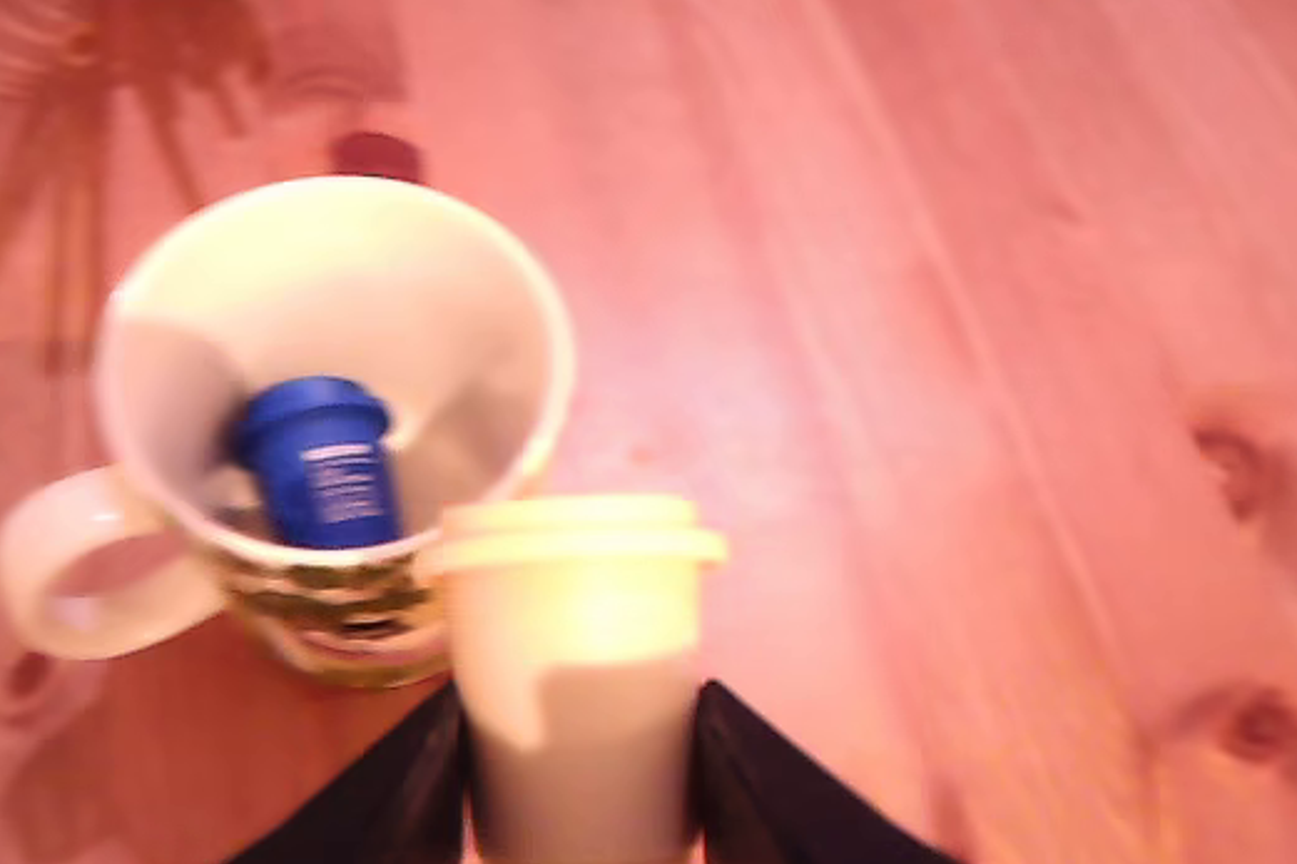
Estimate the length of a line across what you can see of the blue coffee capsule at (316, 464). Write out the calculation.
Actual span ≈ 2.9 cm
Endpoints: (251, 473), (389, 455)
Span in pixels = √((389 - 251)² + (473 - 455)²) = 139 px
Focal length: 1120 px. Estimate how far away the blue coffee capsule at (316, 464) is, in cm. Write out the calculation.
Depth = focal length · actual span / span in pixels = 1120 · 2.9 / 139 = 23.4 cm
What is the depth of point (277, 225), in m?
0.217
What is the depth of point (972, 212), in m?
0.330
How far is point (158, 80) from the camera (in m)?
0.339
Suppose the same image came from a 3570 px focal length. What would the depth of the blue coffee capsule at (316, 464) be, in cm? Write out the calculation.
Depth = focal length · actual span / span in pixels = 3570 · 2.9 / 139 = 74.5 cm
